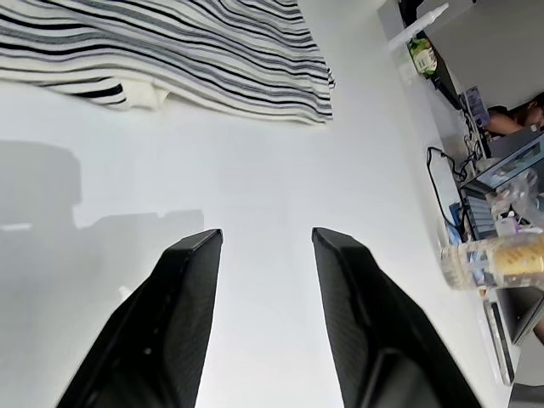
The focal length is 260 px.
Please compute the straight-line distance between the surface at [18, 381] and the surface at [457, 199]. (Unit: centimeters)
I'd say 68.7 centimeters.

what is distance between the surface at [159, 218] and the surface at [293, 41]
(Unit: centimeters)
About 27.1 centimeters apart.

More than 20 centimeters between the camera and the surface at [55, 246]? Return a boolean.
false

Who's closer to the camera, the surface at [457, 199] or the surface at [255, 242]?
The surface at [255, 242].

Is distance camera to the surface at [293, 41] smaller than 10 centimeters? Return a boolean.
false

